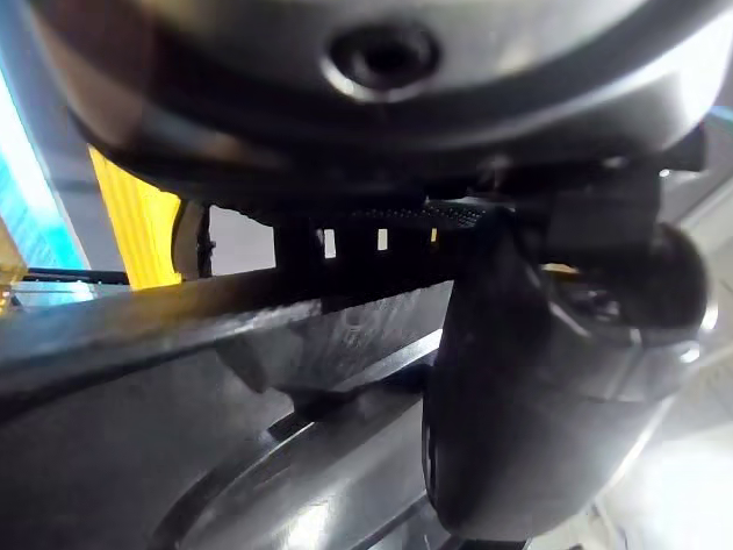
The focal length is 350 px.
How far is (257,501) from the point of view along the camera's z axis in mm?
88

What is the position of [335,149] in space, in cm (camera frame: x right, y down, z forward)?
(-0.5, -1.8, 5.3)

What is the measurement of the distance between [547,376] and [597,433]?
0.016 m

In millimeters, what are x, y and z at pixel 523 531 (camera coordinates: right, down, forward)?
(39, 64, 82)

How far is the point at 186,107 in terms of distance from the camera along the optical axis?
49mm

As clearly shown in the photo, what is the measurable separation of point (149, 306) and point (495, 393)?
7.1 centimetres

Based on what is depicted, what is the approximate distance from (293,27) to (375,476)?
12.0cm

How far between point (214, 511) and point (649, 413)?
94 mm

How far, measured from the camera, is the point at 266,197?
6.3cm

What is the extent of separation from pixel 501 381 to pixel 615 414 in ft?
0.064

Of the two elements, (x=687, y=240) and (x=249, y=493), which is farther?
(x=249, y=493)

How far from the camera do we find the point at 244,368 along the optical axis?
76mm

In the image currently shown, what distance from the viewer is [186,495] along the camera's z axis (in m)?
0.076

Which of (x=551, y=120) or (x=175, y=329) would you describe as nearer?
(x=551, y=120)

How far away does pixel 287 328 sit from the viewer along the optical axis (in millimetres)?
79

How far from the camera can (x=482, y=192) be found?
6.1 cm

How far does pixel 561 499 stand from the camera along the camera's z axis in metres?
0.073

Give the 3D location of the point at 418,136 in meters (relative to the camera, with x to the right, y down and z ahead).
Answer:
(0.007, -0.019, 0.050)

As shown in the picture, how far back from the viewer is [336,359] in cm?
9.2

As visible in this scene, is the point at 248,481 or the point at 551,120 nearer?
the point at 551,120

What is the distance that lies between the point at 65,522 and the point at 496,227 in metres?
0.095
